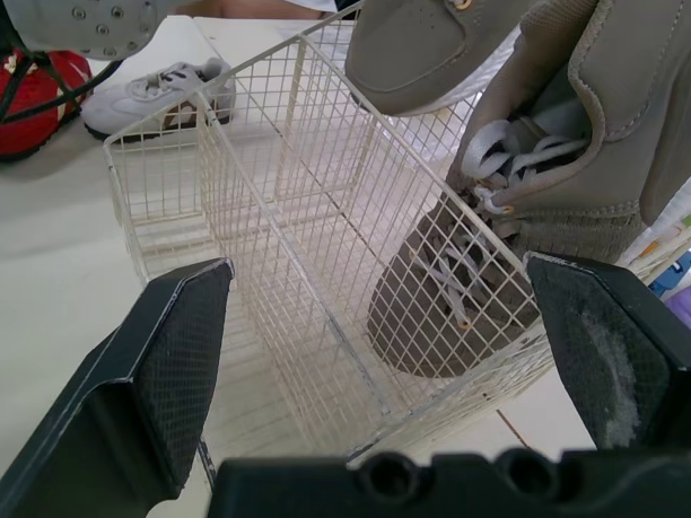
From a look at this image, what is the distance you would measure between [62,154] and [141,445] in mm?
446

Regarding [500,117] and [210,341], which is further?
[500,117]

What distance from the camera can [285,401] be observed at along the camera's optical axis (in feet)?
1.01

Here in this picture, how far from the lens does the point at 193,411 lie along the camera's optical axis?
0.07 metres

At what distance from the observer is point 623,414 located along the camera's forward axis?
66 mm

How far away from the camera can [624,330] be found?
6.5cm

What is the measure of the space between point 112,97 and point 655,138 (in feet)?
1.50

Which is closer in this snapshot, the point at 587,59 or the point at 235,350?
the point at 587,59

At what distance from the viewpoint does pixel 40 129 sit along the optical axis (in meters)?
0.40

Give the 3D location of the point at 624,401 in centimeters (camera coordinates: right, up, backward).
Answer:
(4.2, -2.2, -6.6)

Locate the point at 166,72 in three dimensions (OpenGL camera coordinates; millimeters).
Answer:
(-186, 193, -454)

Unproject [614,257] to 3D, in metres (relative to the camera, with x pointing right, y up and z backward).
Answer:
(0.097, 0.000, -0.157)

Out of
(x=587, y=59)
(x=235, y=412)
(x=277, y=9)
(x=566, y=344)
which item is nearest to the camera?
(x=566, y=344)

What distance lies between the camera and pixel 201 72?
0.46m

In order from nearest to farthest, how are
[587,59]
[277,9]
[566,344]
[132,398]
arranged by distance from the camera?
[132,398]
[566,344]
[587,59]
[277,9]

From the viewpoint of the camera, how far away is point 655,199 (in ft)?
0.46

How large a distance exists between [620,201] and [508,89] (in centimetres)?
5.4

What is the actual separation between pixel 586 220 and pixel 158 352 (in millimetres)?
143

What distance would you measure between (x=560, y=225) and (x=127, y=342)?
0.14 meters

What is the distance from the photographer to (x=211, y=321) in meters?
0.09

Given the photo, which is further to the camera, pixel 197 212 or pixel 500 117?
pixel 197 212

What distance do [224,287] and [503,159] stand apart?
0.377 ft

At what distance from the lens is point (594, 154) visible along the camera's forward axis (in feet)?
0.45
